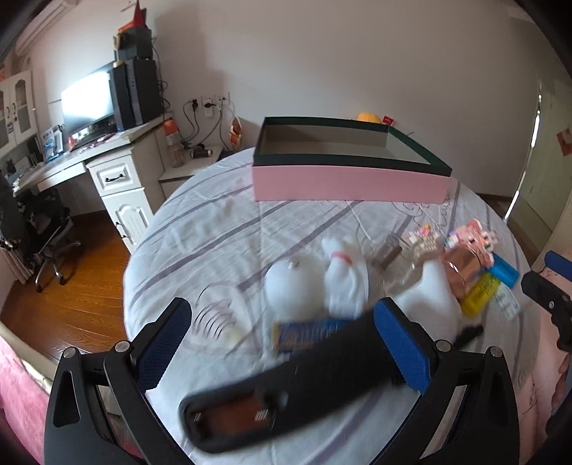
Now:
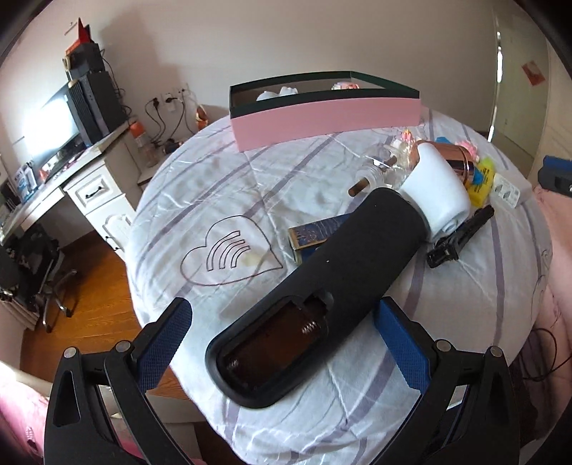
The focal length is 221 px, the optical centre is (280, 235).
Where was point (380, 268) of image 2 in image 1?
[338, 387]
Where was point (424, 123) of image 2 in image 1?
[448, 201]
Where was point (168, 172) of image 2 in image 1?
[182, 201]
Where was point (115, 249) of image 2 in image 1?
[123, 236]
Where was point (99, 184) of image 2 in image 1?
[121, 171]
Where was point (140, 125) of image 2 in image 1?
[174, 123]
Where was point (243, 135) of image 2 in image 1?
[261, 185]
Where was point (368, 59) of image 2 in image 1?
[410, 106]
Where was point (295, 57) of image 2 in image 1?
[339, 90]
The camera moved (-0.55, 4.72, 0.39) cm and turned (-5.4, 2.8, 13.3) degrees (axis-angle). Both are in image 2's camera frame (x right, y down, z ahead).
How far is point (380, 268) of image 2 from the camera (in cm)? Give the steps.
Same point in image 1: (338, 387)
Lens distortion: too large to triangulate
Estimated depth ≈ 9.9 cm
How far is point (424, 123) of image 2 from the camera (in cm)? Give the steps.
Same point in image 1: (448, 201)
Lens distortion: too large to triangulate
Estimated depth ≈ 27.0 cm
